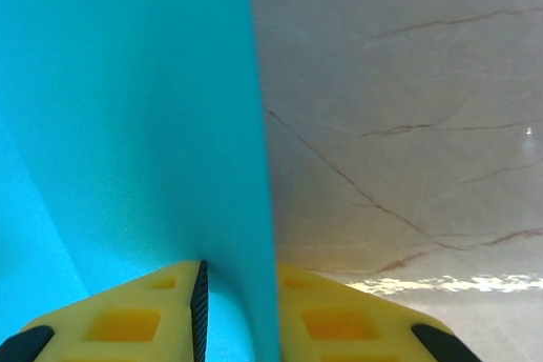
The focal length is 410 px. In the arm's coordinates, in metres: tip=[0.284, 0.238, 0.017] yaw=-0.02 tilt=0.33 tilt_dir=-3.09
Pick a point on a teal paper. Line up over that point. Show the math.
Teal paper: at (79, 149)
Going straight down, the gripper lands at: (229, 281)
Gap right in the image ≈ -0.037 m
Gap up in the image ≈ 0.026 m
Image right, in the arm's axes = (cos(yaw), sin(yaw)) = (cos(-0.02), sin(-0.02)) = (1.000, -0.020)
Image up, in the arm's axes = (-sin(yaw), cos(yaw)) = (0.020, 1.000)
Move = gap right × image right + gap up × image up = -0.037 × (1.000, -0.020) + 0.026 × (0.020, 1.000) = (-0.036, 0.027) m
Goal = tip + move = (0.284, 0.238) + (-0.036, 0.027) = (0.248, 0.265) m
Distance to move = √((-0.036)² + 0.027²) = 0.045 m
Lined up before moving (within 0.02 m)? 0.045 ≥ 0.02, so no
